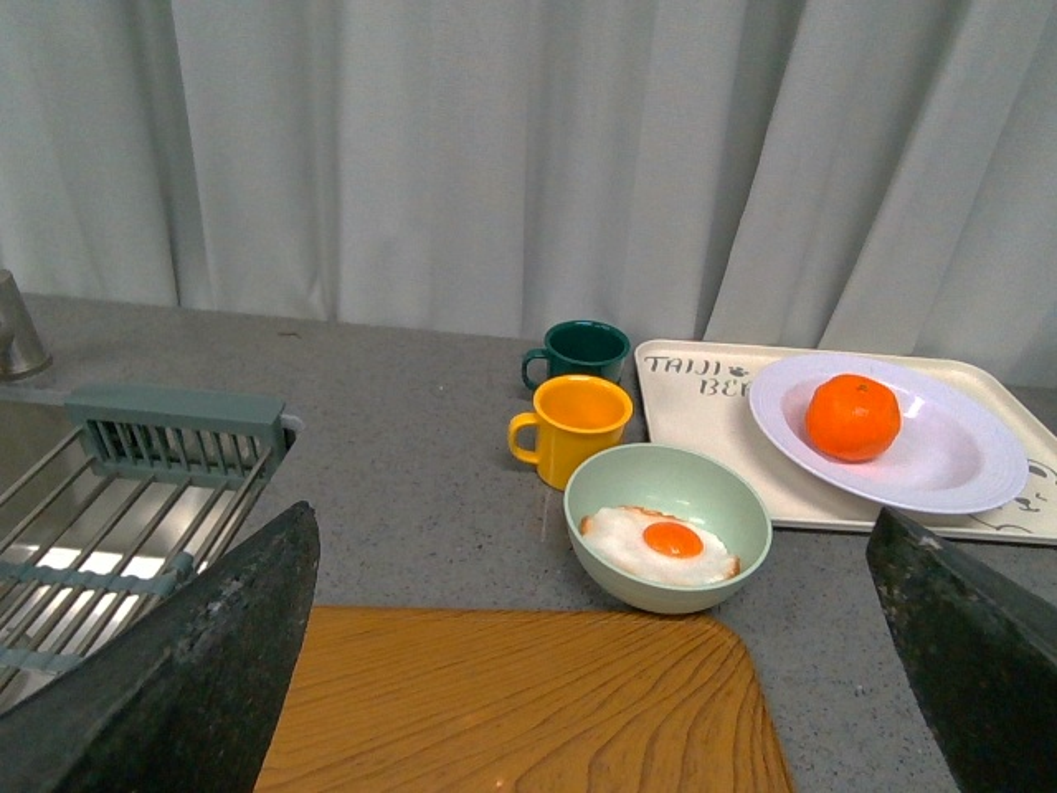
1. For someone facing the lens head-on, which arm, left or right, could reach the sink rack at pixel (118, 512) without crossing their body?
right
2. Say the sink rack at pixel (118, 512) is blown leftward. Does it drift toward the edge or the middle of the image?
the edge
